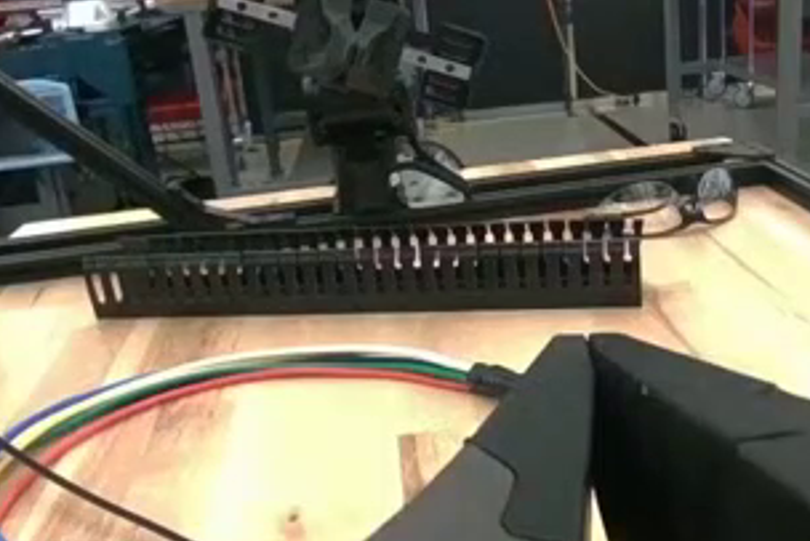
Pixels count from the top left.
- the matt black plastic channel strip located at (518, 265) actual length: 0.406 meters.
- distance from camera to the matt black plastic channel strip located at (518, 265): 0.589 meters.
